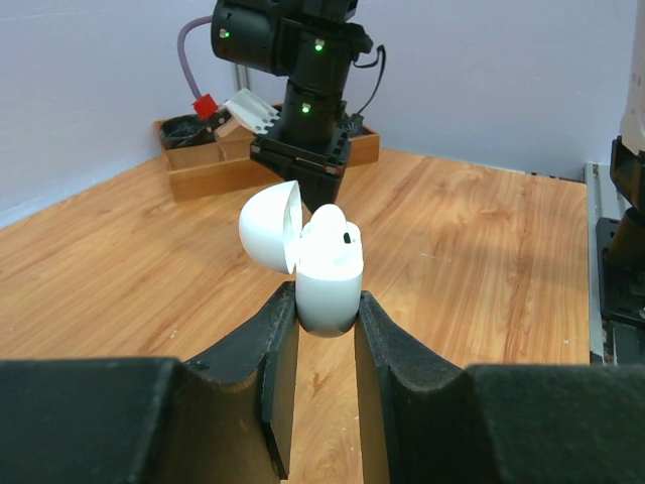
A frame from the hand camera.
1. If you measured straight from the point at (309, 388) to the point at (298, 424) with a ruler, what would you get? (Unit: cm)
3.2 centimetres
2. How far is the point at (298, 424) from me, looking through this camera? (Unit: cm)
29.9 centimetres
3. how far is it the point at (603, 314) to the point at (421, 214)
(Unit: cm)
24.3 centimetres
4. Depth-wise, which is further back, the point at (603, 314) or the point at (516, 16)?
the point at (516, 16)
